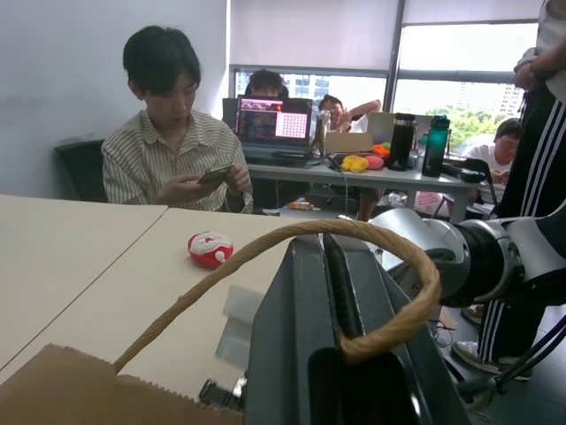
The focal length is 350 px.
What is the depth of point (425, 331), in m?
0.061
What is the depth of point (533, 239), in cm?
28.4
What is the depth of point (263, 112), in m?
1.175
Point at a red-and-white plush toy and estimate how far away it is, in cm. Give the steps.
Pixel: (210, 248)
Edges: (188, 250), (233, 250)
Apparent span = 233 - 188 = 45 px
Real span ≈ 6.8 cm
Depth = focal length · real span / apparent span = 350 · 6.8 / 45 = 52.9 cm
